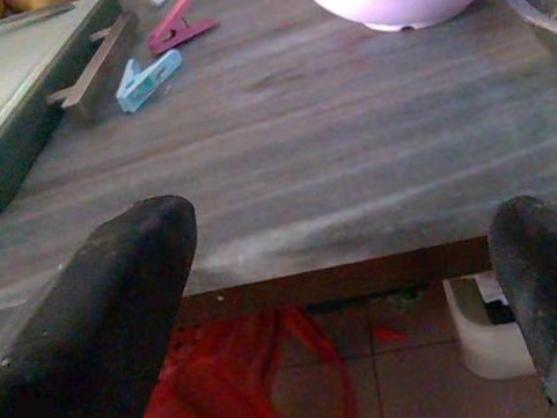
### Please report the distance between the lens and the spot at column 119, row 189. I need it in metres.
0.22 m

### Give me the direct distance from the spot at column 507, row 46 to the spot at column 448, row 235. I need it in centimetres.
11 cm

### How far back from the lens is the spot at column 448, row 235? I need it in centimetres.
16 cm

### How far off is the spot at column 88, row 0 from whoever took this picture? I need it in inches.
16 in

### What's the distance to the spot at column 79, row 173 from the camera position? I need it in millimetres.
243 mm

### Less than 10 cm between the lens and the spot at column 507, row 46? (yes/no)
No

